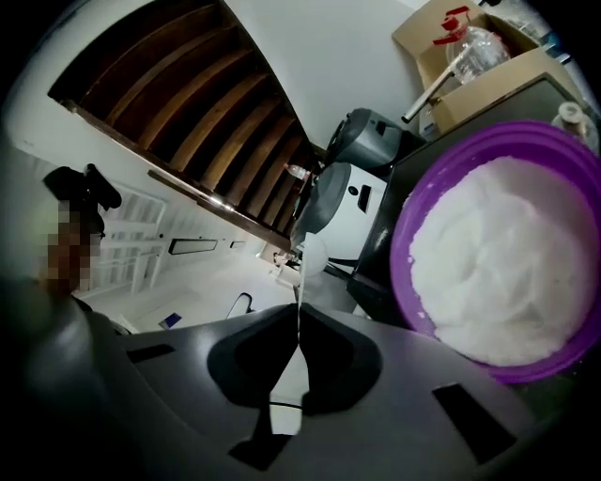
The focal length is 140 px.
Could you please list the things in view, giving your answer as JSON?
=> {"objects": ["purple tub", "white material", "open cardboard box", "clear container with red parts", "dark wooden slatted structure", "grey and white machines", "black and grey gripper"]}
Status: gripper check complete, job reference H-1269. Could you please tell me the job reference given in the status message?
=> The job reference is H-1269.
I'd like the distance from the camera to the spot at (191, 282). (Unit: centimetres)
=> 198.9 centimeters.
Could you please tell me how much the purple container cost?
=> I'm afraid I can't tell its price from the photo.
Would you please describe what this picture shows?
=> A wide-angle view past a black and grey gripper shows a purple tub of white material, an open cardboard box, grey and white machines, and a dark wooden slatted structure in a white-walled room.
